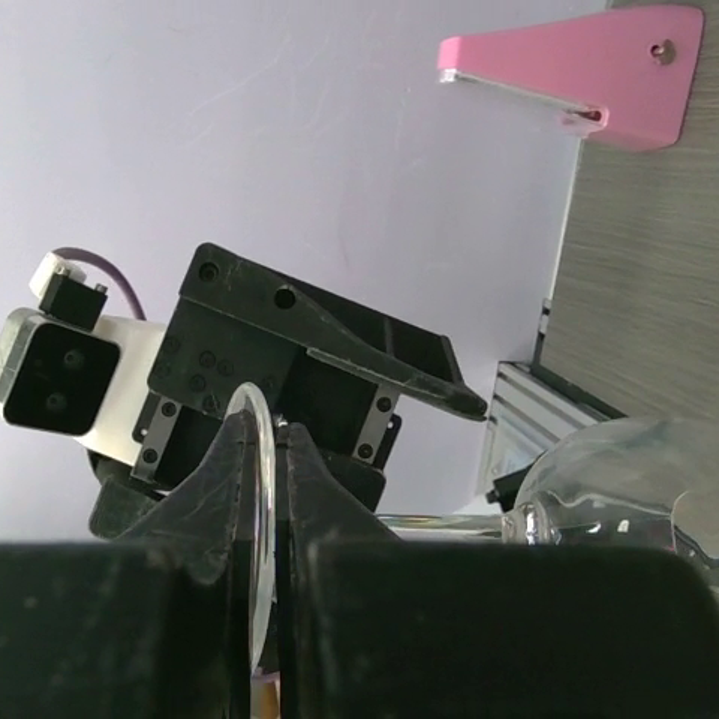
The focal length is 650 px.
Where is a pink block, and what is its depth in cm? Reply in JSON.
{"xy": [607, 63], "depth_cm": 51.4}
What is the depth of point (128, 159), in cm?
66.8
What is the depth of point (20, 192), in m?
0.66
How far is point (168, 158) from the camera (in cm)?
67.5
